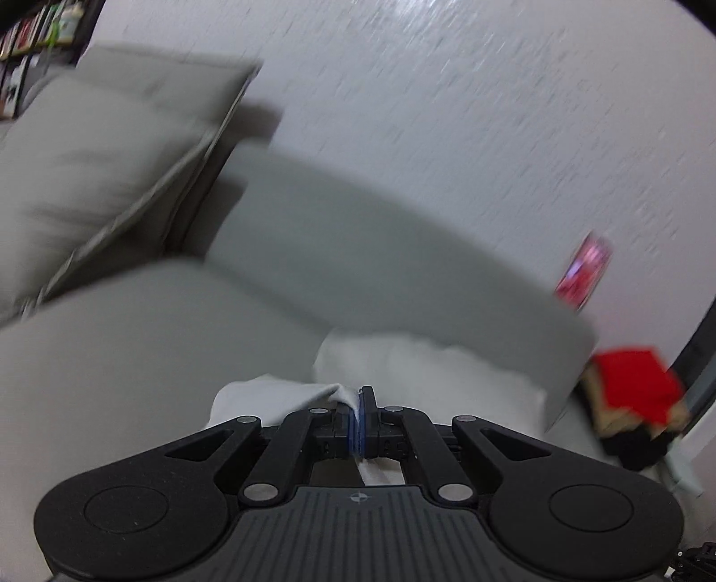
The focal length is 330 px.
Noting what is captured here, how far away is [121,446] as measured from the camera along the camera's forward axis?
0.810ft

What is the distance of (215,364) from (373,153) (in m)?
0.54

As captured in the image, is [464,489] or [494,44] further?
[494,44]

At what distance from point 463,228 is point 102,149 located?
0.74 m

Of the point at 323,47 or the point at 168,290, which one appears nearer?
the point at 168,290

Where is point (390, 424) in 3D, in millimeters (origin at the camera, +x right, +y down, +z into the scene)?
(10, 36, 108)

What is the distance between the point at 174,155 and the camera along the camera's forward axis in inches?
18.37

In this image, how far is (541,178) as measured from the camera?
0.58 meters

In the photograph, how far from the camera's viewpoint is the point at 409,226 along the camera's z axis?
592 mm

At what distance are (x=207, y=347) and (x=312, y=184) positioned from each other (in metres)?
0.37

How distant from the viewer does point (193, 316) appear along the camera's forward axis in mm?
465

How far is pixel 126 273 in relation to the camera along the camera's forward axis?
1.538 ft

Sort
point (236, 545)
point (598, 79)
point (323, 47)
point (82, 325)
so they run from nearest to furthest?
point (236, 545) < point (82, 325) < point (598, 79) < point (323, 47)

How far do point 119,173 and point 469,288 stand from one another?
2.159 ft

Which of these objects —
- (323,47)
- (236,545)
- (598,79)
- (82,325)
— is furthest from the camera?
(323,47)

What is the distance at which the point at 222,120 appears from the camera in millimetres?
552

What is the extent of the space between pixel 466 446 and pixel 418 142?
0.69m

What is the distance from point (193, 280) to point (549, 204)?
72.1cm

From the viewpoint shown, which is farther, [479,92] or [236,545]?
[479,92]

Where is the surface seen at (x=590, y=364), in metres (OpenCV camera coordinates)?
(0.541, 0.112, 0.651)

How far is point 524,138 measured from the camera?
0.56 m

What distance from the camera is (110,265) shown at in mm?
464

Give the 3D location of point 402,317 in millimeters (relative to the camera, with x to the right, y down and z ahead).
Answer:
(72, 0, 598)
